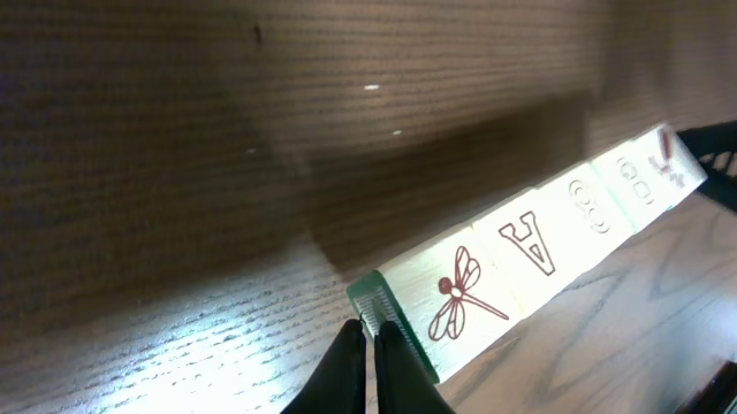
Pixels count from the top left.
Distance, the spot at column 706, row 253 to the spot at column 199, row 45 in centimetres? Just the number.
41.9
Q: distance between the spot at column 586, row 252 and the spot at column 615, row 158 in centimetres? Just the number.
4.4
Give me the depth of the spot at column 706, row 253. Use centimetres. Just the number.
32.7
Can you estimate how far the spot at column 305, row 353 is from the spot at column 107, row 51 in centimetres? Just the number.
10.1
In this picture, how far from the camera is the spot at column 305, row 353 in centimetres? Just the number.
12.4
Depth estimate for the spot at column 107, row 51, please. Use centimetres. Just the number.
8.4
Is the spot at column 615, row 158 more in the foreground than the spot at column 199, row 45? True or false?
False.
